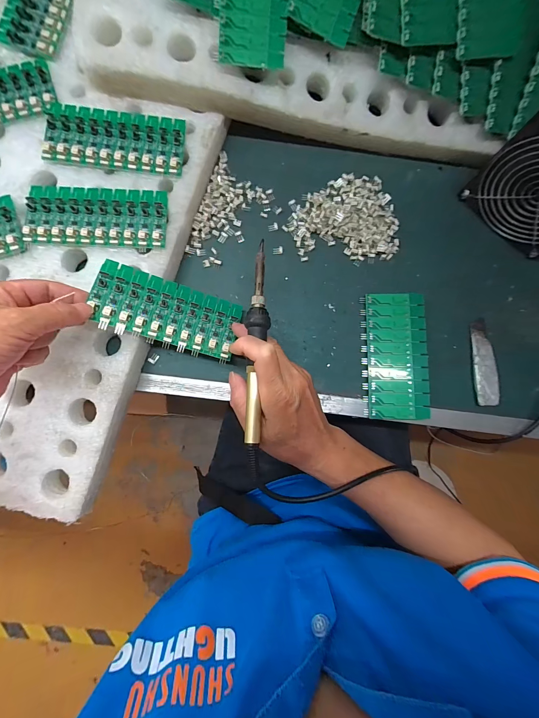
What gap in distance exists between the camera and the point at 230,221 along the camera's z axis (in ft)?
1.101

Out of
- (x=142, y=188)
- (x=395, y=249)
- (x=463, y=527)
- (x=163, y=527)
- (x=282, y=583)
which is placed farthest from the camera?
(x=163, y=527)

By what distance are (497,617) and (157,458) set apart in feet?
3.301

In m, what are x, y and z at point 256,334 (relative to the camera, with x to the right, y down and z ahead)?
(-0.012, -0.022, 0.253)

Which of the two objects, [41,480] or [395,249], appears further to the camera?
[395,249]

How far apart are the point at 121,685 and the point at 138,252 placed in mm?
332

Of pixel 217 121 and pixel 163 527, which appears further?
pixel 163 527

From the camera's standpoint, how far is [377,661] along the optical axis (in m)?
0.176

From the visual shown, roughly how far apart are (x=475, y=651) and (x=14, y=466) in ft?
1.271

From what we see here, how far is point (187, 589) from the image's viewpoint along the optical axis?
0.233 m

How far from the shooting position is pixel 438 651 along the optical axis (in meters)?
0.182

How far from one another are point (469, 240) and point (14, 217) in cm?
50.0

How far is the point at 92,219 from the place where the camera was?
0.295 meters

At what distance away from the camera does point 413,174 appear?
0.349 metres

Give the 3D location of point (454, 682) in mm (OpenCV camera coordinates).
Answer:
(106, 185, 166)

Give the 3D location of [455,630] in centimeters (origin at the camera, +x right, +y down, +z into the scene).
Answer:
(12.4, 18.1, 19.4)

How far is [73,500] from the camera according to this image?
270 mm

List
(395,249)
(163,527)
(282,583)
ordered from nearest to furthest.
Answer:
(282,583) → (395,249) → (163,527)

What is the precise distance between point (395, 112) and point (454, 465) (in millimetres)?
1373

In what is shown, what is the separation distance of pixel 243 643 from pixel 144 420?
35.78 inches

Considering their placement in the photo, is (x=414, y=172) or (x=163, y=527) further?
(x=163, y=527)

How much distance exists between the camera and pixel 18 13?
0.301 m

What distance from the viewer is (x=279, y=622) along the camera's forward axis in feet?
0.672
